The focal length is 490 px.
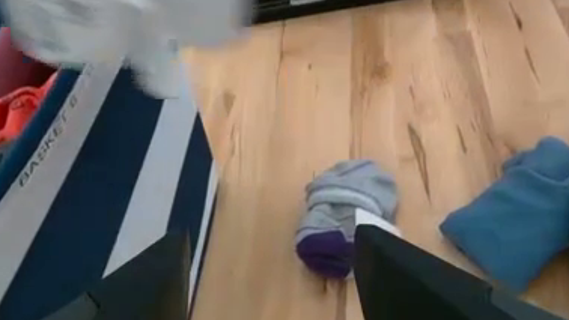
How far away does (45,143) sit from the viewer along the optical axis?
213mm

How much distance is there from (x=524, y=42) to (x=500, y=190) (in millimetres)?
233

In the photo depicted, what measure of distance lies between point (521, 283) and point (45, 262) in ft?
1.057

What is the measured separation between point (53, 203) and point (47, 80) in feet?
0.753

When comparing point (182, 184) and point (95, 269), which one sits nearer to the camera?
point (95, 269)

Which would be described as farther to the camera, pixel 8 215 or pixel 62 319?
pixel 8 215

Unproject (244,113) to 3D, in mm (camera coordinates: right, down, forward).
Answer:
(-49, -56, 587)

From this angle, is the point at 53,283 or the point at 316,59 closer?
the point at 53,283

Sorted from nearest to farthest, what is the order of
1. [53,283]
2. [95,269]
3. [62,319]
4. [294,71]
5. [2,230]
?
[62,319] < [2,230] < [53,283] < [95,269] < [294,71]

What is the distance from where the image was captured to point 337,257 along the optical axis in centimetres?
39.4

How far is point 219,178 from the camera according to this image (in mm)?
525

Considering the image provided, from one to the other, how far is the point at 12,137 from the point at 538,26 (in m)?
0.545

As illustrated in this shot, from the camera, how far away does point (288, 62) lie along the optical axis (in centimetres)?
63.1

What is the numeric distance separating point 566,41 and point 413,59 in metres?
0.152

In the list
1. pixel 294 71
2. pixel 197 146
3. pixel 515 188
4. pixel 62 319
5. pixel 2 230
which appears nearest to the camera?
pixel 62 319

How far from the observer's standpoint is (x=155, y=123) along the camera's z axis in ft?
1.143

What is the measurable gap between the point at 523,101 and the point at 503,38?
10.4 centimetres

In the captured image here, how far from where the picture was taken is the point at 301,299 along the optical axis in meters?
0.408

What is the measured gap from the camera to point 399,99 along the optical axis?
541 millimetres

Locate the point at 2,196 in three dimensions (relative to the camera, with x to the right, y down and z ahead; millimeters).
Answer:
(-116, 15, 187)

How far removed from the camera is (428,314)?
7.7 cm

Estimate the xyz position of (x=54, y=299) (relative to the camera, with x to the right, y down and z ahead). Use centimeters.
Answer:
(-11.1, 6.8, 22.3)

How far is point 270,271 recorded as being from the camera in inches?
17.07
